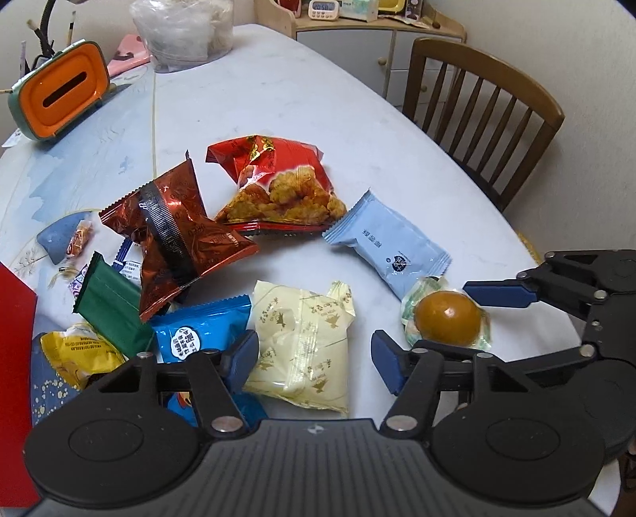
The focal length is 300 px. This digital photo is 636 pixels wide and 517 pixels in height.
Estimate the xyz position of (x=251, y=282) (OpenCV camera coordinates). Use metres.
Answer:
(-0.045, 0.013, 0.208)

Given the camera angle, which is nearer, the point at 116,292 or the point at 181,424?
the point at 181,424

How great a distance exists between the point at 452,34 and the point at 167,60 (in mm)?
822

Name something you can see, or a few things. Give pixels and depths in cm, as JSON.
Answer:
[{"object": "white table", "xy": [318, 99], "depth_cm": 35.4}, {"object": "blue cookie pack", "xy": [195, 338], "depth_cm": 15.1}, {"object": "green pack", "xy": [107, 298], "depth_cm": 17.6}, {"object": "light blue sachet", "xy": [387, 242], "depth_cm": 20.6}, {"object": "pale yellow pack", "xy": [301, 338], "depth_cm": 14.7}, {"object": "dark red foil bag", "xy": [174, 238], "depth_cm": 15.6}]

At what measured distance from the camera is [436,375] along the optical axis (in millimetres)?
81

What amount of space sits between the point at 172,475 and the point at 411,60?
35.46 inches

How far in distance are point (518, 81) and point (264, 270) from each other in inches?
30.12

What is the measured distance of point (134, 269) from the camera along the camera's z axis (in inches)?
7.58

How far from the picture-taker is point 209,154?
0.726 feet

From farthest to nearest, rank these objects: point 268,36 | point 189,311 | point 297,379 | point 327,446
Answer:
point 268,36
point 189,311
point 297,379
point 327,446

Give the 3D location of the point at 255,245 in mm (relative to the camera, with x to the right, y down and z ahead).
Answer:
(-39, -13, 192)

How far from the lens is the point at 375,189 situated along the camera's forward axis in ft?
0.853

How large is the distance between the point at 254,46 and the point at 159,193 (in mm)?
555

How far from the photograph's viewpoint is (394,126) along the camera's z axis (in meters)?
0.321

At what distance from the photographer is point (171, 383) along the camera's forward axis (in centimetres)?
8.7

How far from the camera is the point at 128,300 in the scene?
0.175 m

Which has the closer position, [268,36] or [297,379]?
[297,379]

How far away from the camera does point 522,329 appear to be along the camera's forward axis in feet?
0.615
